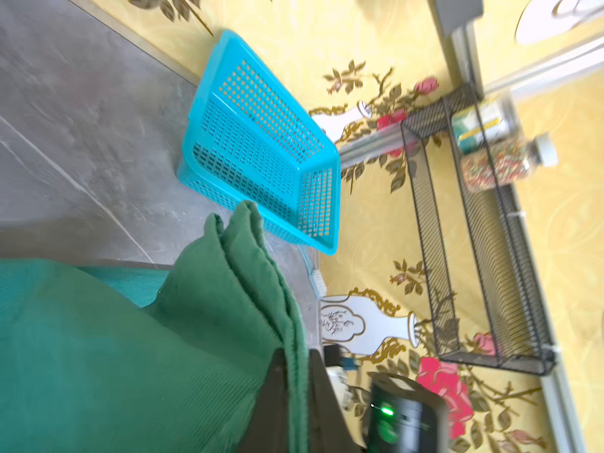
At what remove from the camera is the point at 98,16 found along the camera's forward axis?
1.121 feet

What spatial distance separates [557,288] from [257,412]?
56.9cm

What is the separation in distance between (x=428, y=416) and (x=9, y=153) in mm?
467

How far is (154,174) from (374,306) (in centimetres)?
52.3

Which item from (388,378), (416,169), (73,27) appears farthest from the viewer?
(416,169)

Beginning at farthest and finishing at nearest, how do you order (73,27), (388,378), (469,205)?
(469,205) > (73,27) > (388,378)

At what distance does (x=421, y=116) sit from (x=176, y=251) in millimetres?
529

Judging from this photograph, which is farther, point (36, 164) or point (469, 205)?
point (469, 205)

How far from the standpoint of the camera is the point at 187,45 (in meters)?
0.416

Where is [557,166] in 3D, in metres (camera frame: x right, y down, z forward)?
(0.449, -0.099, 0.462)

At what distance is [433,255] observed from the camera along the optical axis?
0.522m

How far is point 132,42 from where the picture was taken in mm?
374

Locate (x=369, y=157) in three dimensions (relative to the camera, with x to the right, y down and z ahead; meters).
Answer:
(0.183, -0.178, 0.699)

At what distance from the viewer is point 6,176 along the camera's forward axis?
24.1cm

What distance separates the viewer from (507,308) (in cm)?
43.7

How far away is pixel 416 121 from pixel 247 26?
1.220ft

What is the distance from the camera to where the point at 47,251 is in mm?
256

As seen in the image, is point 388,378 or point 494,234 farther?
point 494,234

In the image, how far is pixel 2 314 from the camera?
0.200 meters

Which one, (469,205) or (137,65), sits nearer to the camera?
(137,65)

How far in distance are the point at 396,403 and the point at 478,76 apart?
20.65 inches

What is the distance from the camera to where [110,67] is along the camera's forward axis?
34.0cm

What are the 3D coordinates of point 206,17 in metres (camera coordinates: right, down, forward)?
(-0.150, -0.305, 0.381)
